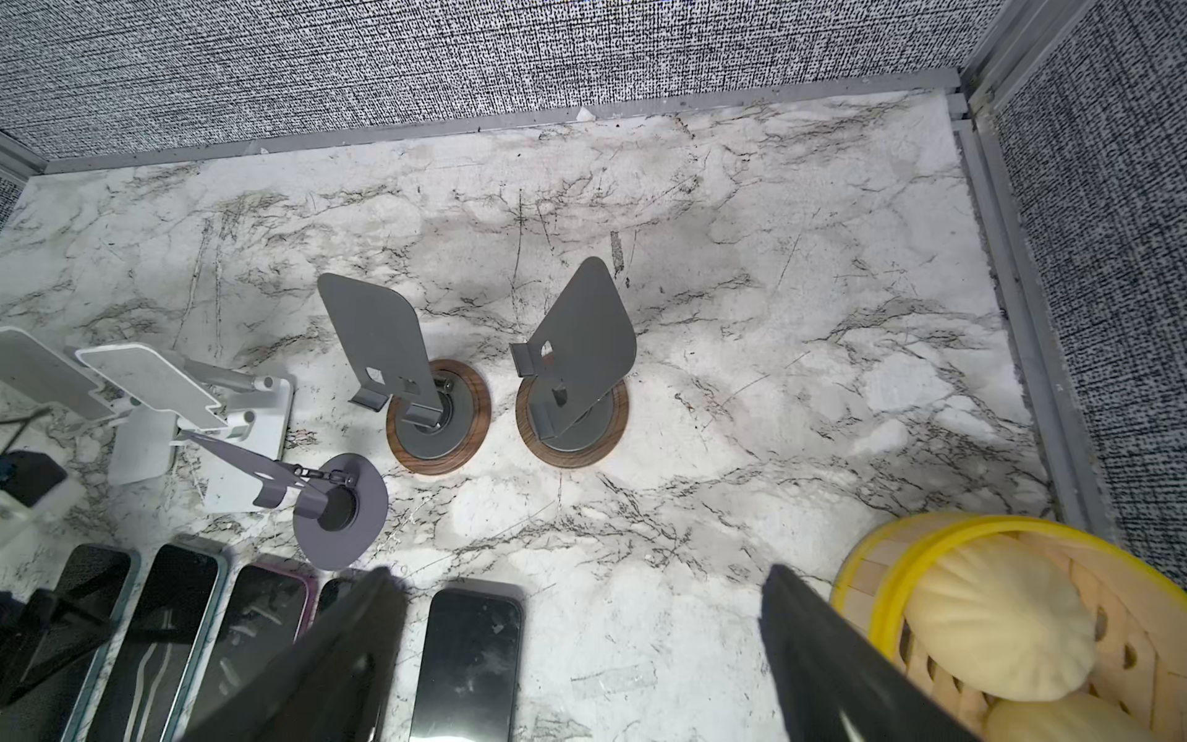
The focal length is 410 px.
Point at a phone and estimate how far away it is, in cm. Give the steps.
Location: (463, 707)
Endpoints: (421, 663), (516, 676)
Apparent span = √((516 − 421)² + (676 − 663)²) = 96 px
Physical span ≈ 7.1 cm
Depth = focal length × physical span ÷ apparent span = 410 × 7.1 ÷ 96 = 30.3 cm
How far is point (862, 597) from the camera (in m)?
0.246
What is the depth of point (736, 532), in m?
0.300
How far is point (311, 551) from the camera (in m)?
0.347
